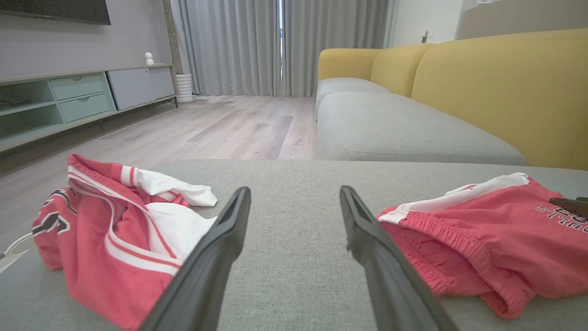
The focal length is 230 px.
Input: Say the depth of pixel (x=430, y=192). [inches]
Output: 13
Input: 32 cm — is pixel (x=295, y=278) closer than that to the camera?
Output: yep
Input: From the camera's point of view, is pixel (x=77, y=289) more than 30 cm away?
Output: nope
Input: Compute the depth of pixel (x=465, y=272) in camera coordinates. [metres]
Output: 0.18
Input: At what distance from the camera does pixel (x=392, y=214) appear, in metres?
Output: 0.22
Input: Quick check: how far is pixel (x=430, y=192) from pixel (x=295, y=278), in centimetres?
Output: 24
